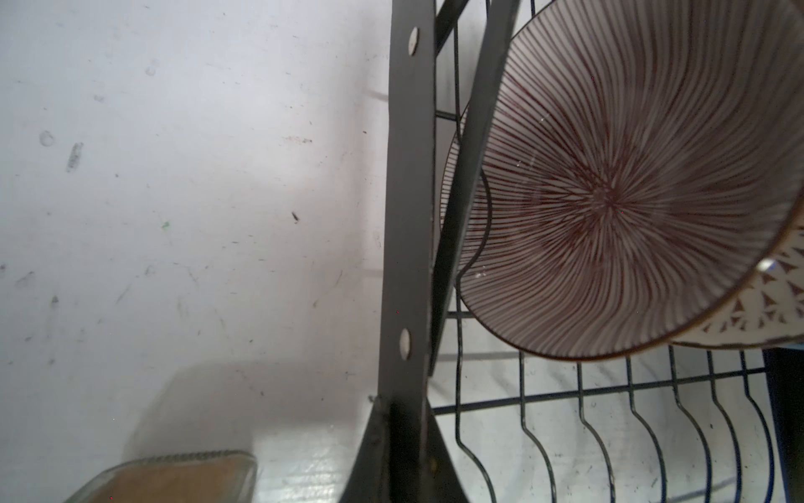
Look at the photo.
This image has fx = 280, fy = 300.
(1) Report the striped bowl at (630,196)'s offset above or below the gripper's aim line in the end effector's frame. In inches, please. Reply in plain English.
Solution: Move the gripper 2.2 inches up.
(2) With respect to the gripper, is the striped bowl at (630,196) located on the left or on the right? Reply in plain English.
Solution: Hmm, right.
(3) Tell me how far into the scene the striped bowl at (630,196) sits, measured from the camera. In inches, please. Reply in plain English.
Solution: 4.2 inches.
